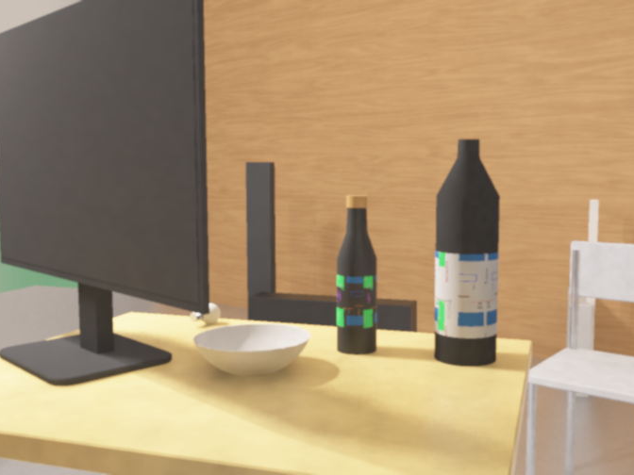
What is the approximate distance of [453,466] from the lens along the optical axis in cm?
59.7

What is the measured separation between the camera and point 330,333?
1108 millimetres

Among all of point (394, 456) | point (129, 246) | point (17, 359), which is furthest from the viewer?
point (17, 359)

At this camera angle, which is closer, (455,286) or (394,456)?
(394,456)

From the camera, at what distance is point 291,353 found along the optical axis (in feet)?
2.83

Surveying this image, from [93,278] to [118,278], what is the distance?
7.1 cm

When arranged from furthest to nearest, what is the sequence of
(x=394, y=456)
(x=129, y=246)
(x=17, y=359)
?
(x=17, y=359) > (x=129, y=246) > (x=394, y=456)

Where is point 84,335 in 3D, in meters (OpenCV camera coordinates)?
(-0.334, 0.141, 0.984)

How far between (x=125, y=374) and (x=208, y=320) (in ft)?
0.95

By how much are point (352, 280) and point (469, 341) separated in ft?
0.61

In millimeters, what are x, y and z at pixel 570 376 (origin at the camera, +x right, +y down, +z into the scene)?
(789, 434, 2038)

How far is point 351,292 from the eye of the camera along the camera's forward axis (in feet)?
3.16

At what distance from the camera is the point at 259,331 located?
98.0 cm

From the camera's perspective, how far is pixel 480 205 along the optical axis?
2.898ft

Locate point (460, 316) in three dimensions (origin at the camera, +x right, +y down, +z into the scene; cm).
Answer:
(19.6, 10.7, 90.0)

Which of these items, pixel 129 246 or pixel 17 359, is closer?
pixel 129 246

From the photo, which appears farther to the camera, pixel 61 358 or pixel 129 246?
pixel 61 358

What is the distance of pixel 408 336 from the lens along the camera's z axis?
1075 millimetres

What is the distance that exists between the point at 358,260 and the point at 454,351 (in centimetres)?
18.5

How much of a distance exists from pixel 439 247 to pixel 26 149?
65.3 centimetres

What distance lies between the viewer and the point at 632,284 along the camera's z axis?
2.22m

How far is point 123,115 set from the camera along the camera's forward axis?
83.7cm

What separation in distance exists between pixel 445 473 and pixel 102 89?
0.62m
